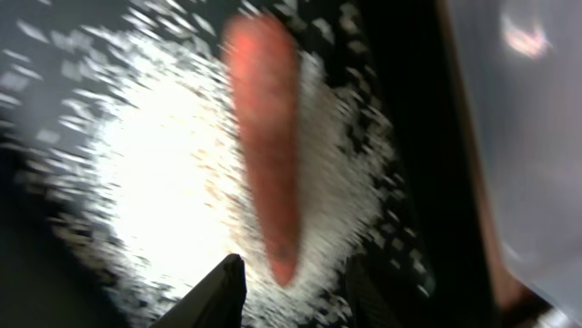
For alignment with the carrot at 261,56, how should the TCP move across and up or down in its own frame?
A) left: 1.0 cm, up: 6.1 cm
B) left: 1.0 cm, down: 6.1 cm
A) left: 1.0 cm, up: 6.1 cm
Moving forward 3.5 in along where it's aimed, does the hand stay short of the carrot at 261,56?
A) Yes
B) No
B) No
